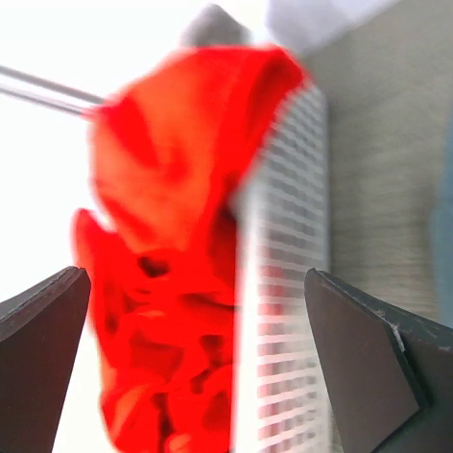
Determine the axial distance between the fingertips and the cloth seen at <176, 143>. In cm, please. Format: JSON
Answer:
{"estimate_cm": 6.8}
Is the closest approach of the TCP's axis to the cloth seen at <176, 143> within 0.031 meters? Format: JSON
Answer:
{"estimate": true}
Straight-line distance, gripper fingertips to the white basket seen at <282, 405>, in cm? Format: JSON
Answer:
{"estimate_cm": 11.3}
